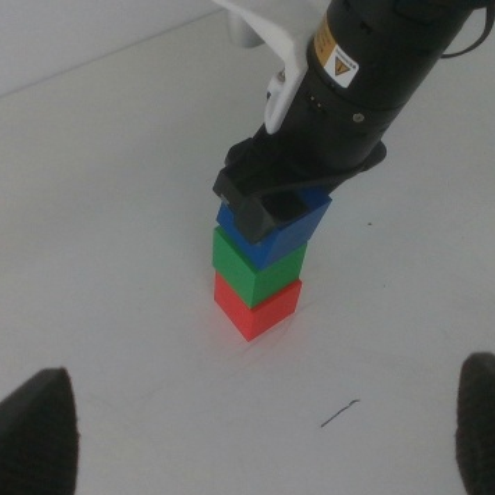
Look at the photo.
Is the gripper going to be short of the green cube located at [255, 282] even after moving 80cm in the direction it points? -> no
